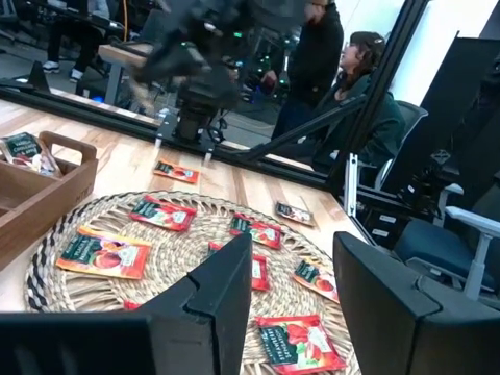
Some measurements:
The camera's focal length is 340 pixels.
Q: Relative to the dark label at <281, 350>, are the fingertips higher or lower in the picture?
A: Higher.
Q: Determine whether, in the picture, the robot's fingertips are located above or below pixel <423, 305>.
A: Above.
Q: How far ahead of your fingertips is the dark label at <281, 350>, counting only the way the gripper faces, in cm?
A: 14.2 centimeters.
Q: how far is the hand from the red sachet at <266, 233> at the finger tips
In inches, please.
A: 15.4 inches.
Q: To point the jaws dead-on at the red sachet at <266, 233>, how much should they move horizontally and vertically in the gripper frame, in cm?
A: Left 0.9 centimeters, down 17.4 centimeters.
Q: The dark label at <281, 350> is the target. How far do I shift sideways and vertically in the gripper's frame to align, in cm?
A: Right 0.5 centimeters, down 18.6 centimeters.
